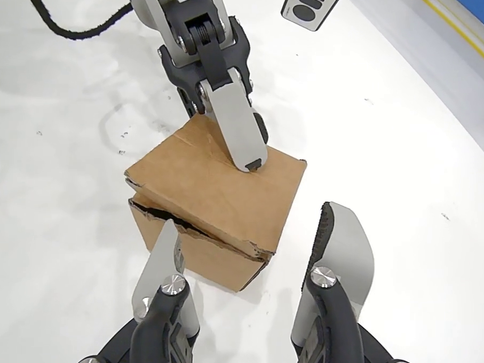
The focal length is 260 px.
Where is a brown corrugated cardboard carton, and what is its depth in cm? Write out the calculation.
Location: (229, 215)
Edges: (133, 165), (281, 231)
Span in pixels = √((281 - 133)² + (231 - 165)²) = 162 px
Physical span ≈ 9.0 cm
Depth = focal length · physical span / span in pixels = 260 · 9.0 / 162 = 14.4 cm
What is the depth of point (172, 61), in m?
0.149
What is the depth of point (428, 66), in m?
1.611
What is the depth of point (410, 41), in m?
1.686
